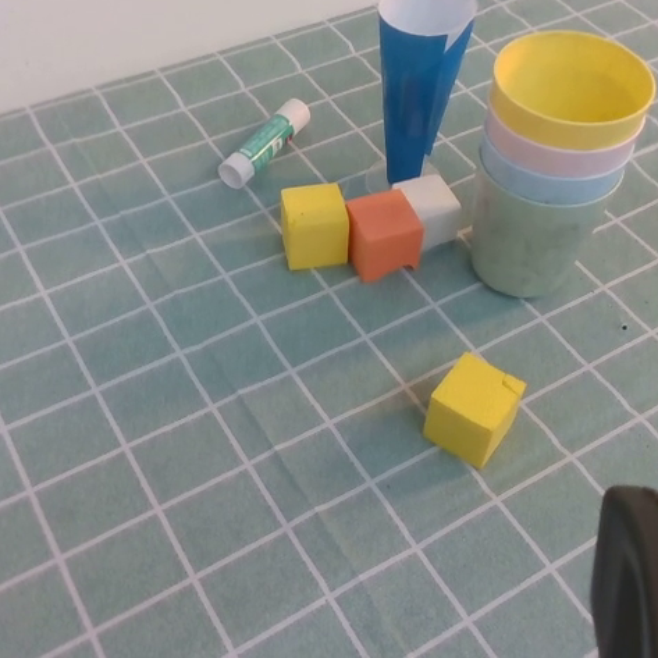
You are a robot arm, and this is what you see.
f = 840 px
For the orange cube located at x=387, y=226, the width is 4.1 cm.
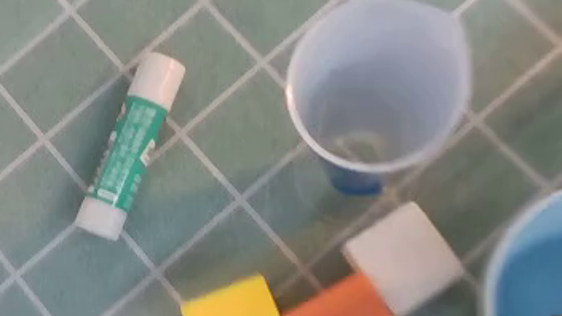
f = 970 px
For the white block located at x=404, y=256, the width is 3.2 cm.
